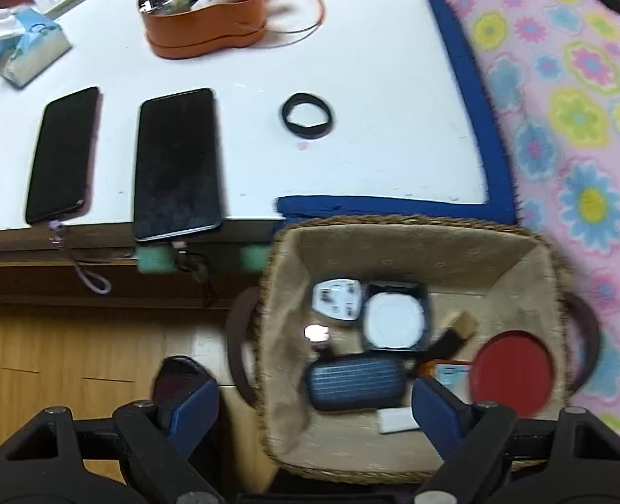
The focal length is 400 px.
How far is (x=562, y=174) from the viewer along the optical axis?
297 mm

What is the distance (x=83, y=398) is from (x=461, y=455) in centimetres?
63.1

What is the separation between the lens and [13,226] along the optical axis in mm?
326

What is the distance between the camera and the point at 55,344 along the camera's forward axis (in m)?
0.559

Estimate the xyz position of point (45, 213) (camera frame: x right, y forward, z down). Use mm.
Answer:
(-245, 317, -41)

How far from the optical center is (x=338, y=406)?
313 mm

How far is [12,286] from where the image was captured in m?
0.582

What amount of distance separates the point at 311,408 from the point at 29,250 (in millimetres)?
351

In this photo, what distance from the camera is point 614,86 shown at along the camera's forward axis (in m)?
0.301

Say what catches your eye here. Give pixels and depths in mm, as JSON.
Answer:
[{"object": "white plug", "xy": [337, 302], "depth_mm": 338}, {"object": "blue ribbed case", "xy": [358, 383], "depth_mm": 313}, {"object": "square black-and-white case", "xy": [393, 322], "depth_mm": 347}, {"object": "tissue pack", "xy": [25, 47], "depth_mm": 363}, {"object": "white table", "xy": [369, 44], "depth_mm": 414}, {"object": "red round lid", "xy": [513, 372], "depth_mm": 280}]

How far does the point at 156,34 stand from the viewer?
373 mm

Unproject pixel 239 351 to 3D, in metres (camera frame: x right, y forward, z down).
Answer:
(-0.045, 0.248, 0.063)

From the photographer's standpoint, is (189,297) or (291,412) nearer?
(291,412)

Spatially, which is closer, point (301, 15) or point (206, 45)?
point (206, 45)

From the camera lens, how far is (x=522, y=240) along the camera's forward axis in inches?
11.62

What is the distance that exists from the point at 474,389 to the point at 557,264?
12.3 centimetres

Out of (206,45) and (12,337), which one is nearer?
(206,45)

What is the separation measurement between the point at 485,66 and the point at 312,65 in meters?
0.192
